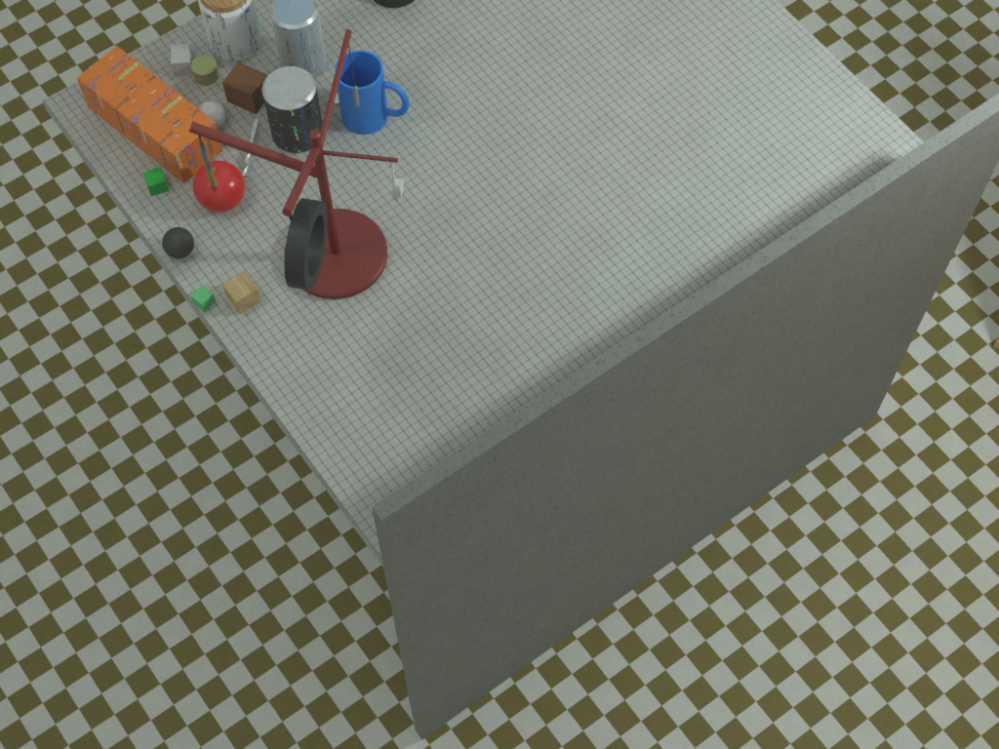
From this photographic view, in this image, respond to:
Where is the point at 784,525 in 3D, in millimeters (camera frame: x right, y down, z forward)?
(497, 263, 2762)

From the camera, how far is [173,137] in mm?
2171

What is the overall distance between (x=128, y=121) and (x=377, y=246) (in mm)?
391

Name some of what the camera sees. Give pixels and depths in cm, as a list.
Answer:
- mug (368, 94): 217.7 cm

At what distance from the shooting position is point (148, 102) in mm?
2198

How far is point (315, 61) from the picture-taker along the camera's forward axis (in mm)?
2272

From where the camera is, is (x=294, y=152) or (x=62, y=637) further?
(x=62, y=637)

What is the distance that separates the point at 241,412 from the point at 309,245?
970 mm

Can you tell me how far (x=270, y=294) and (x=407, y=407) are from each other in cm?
25.4

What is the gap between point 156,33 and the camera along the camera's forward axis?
3.260 meters

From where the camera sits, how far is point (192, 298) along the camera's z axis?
6.944 feet

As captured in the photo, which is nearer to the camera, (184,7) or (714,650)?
(714,650)

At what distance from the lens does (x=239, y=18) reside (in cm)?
223.6

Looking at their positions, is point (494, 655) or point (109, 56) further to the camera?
point (494, 655)

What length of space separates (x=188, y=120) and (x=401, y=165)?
299mm

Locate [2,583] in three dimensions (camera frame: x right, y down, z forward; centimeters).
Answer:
(-85.2, 35.9, 271.6)

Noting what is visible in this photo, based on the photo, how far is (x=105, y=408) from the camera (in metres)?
2.869

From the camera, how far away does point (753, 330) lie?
2043mm
